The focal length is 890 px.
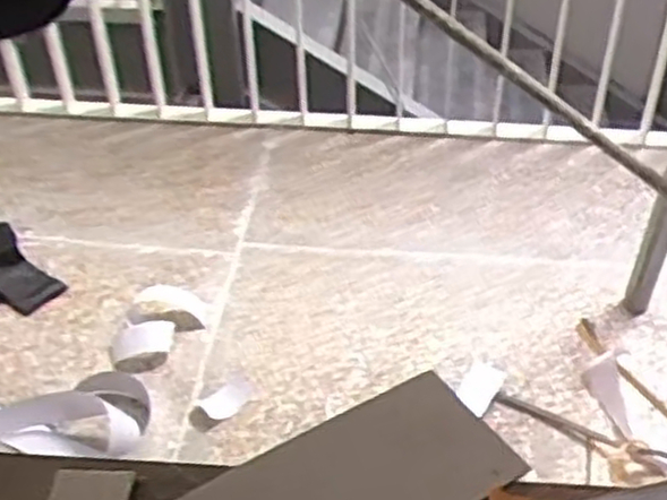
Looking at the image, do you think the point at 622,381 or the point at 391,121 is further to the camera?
the point at 391,121

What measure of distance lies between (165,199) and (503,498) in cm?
121.9

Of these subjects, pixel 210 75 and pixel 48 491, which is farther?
pixel 210 75

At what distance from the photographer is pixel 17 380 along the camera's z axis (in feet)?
4.419

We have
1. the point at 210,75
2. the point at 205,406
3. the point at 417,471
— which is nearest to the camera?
the point at 417,471

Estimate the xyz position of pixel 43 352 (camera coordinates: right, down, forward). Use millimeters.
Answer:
(-443, 157, 1381)

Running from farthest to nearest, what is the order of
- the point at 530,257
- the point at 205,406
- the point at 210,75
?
1. the point at 210,75
2. the point at 530,257
3. the point at 205,406

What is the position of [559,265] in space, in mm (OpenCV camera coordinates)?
(374, 25, 1459)

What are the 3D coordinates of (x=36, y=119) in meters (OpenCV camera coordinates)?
(-0.608, -0.269, 1.856)

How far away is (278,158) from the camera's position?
170.3cm

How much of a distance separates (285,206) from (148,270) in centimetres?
27.1

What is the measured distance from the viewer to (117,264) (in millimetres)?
1520

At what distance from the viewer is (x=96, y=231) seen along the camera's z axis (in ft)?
5.198

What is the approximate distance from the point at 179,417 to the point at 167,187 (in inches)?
22.04

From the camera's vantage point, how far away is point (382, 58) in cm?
270.4

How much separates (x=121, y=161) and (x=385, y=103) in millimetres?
1102

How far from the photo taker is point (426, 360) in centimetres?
132.2

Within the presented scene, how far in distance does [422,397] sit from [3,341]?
94.4 cm

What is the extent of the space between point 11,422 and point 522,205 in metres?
0.902

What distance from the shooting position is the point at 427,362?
4.340 ft

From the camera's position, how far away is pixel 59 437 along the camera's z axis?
1.255 meters

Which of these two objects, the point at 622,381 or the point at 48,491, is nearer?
the point at 48,491

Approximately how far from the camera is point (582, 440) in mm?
1196
